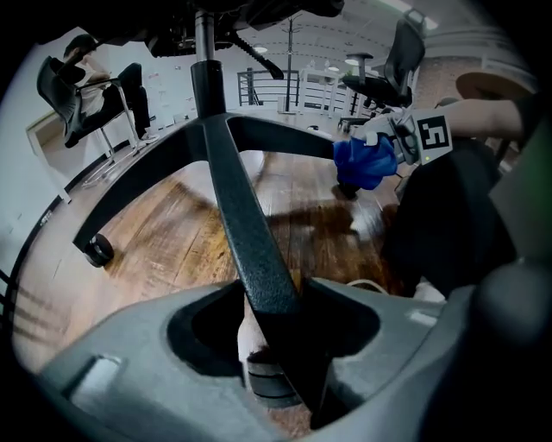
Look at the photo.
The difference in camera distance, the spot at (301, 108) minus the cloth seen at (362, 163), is 191 centimetres.
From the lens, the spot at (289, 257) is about 20 centimetres away.
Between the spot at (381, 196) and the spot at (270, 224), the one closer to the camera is the spot at (270, 224).
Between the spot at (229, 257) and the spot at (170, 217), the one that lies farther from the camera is the spot at (170, 217).
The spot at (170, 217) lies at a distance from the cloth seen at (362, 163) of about 41 centimetres.
